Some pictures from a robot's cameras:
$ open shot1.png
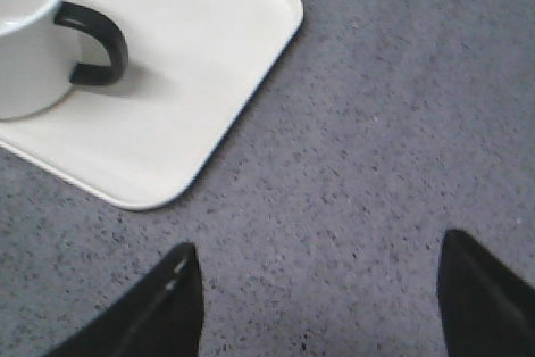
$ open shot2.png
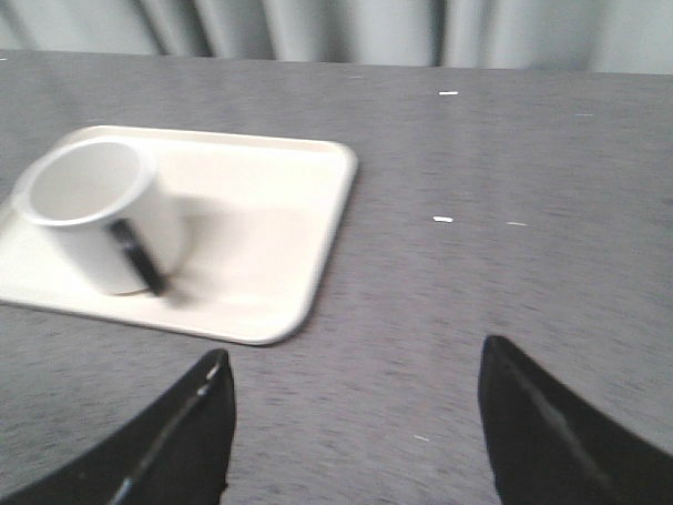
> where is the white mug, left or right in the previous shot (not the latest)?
left
